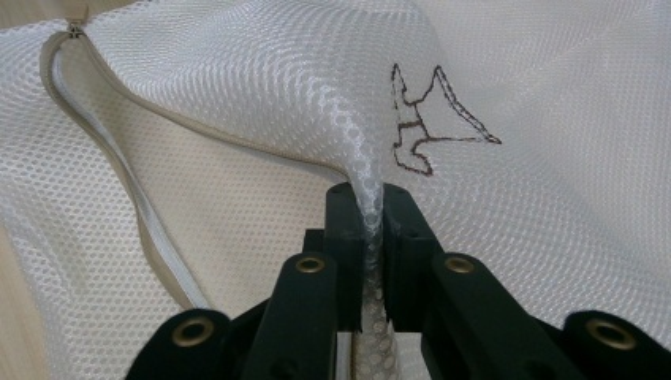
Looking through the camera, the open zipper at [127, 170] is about 0.198 metres away.
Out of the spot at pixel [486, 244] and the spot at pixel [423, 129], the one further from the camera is the spot at pixel [423, 129].
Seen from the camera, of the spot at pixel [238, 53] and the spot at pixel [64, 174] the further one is the spot at pixel [64, 174].
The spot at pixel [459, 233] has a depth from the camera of 0.183 metres.
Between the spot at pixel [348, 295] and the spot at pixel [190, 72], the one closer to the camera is the spot at pixel [348, 295].
